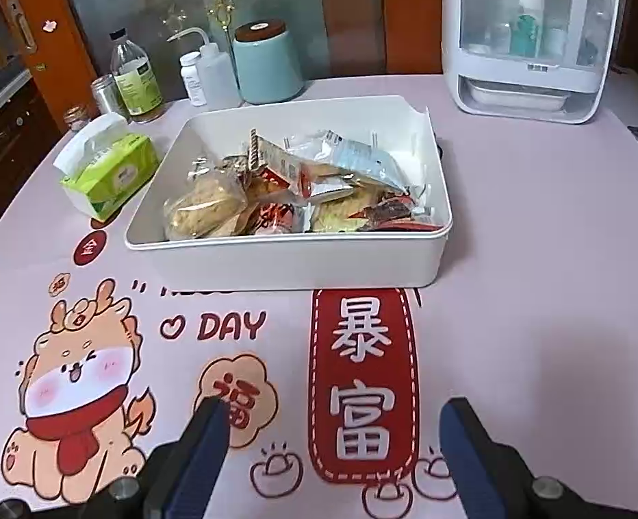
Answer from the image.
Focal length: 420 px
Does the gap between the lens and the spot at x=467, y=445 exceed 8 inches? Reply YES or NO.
NO
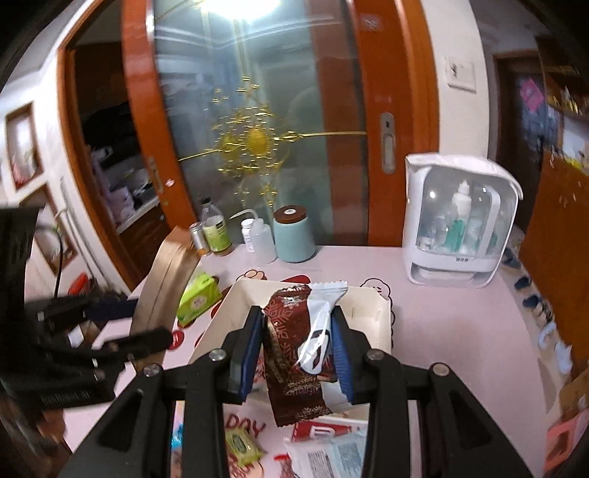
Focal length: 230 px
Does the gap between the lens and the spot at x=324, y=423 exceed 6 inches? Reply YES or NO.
YES
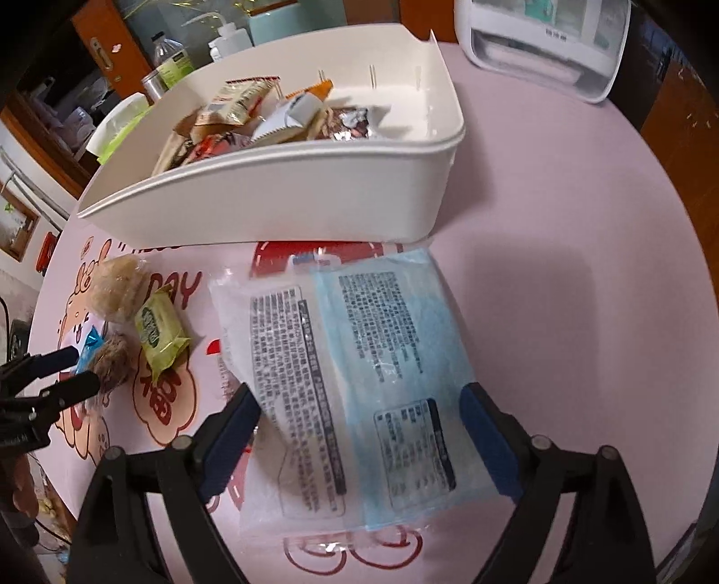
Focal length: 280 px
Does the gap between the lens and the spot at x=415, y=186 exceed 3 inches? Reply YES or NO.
YES
